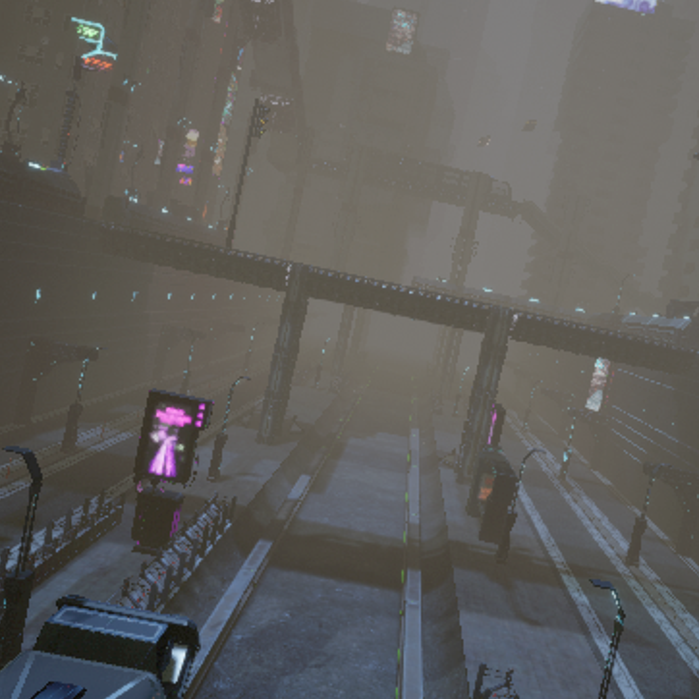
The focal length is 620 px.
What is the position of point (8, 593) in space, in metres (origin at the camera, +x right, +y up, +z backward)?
(-8.38, -6.10, -17.11)

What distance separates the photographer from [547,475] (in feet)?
155

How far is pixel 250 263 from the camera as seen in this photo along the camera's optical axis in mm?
40505

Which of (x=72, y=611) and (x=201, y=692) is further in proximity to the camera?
(x=201, y=692)

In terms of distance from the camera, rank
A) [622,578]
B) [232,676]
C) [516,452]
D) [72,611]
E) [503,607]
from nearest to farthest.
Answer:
[72,611], [232,676], [503,607], [622,578], [516,452]

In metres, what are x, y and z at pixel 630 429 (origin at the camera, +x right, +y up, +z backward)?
(22.31, -6.33, -46.44)

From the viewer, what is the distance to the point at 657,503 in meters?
39.9

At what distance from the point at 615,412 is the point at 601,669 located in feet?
108

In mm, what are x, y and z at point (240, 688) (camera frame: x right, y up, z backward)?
(-3109, -10161, -19588)

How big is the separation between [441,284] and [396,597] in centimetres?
5134

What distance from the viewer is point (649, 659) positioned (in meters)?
22.4

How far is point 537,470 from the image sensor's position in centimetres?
4849

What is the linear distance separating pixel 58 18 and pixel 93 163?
13.1 m

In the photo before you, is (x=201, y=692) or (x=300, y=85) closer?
(x=201, y=692)

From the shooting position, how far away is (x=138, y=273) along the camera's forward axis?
158ft

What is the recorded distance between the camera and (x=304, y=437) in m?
46.2

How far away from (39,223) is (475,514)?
1126 inches

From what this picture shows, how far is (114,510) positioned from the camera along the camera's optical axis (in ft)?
86.4

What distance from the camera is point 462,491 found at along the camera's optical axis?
39.3 metres

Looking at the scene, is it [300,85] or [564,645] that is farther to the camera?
[300,85]

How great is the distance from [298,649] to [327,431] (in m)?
30.9

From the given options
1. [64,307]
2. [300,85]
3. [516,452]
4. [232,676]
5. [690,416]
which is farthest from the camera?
[300,85]

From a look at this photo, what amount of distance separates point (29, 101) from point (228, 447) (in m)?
32.9
